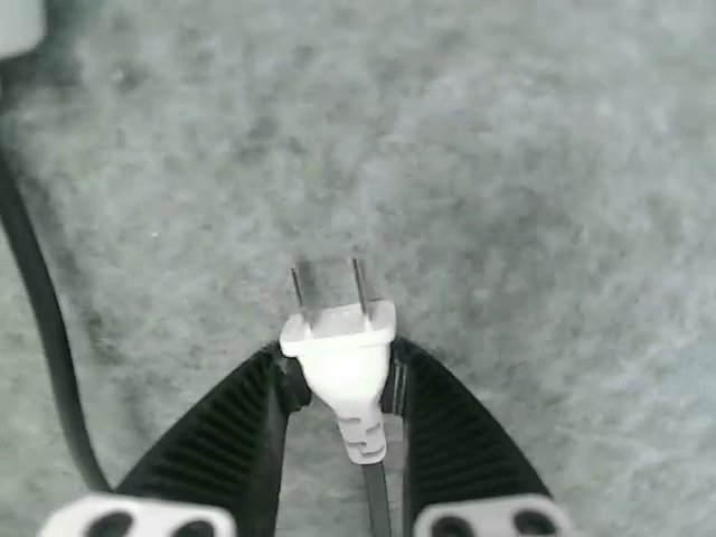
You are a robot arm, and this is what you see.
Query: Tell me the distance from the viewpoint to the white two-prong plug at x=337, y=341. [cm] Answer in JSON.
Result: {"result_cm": 10.9}
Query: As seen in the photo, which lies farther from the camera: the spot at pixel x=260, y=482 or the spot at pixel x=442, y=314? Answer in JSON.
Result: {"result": "spot at pixel x=442, y=314"}
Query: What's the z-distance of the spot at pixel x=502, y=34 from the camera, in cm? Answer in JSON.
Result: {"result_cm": 9.6}
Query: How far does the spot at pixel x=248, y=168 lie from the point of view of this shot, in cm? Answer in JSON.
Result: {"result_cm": 10.2}
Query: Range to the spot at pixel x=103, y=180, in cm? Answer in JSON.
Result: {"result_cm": 10.0}
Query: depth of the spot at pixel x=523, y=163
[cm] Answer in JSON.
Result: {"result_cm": 10.9}
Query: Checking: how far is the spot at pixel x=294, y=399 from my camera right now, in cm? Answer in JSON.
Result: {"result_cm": 11.2}
